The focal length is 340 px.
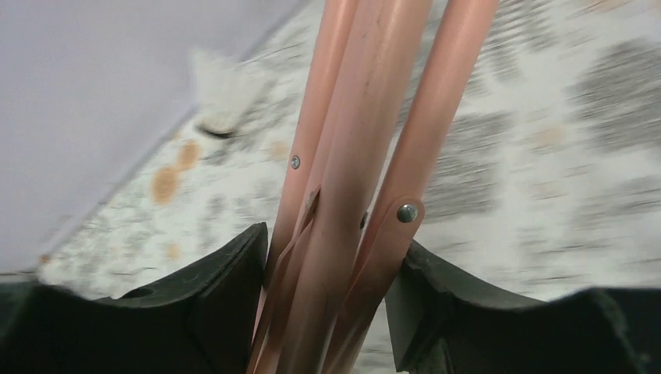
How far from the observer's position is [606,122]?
0.528 feet

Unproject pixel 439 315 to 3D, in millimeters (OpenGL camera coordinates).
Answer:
(23, -27, -71)

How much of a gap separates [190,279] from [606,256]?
0.578 feet

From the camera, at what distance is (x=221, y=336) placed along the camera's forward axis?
0.270ft

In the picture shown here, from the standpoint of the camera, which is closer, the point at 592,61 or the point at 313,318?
the point at 313,318

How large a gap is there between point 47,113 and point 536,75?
36.3 centimetres

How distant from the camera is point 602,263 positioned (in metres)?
0.153

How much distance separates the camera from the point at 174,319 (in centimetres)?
6.0

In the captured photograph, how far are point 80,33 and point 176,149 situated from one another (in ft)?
0.379

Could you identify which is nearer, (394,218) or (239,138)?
(394,218)

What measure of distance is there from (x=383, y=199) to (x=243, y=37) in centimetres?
26.9

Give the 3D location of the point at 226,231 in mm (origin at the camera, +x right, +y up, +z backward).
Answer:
(-85, -33, -271)

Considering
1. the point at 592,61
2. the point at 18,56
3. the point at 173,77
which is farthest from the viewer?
the point at 173,77

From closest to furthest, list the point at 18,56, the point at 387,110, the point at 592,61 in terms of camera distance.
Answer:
the point at 387,110
the point at 592,61
the point at 18,56

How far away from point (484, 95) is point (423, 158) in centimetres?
12.9

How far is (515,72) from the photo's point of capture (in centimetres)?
18.5

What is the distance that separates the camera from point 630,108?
158 mm

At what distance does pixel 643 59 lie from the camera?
0.520 feet

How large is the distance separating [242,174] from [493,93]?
0.623ft

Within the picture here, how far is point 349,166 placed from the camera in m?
0.079

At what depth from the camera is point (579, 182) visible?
162 millimetres

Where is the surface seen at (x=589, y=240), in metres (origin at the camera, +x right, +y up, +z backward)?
(0.122, -0.023, -0.156)

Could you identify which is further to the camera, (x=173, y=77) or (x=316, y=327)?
(x=173, y=77)
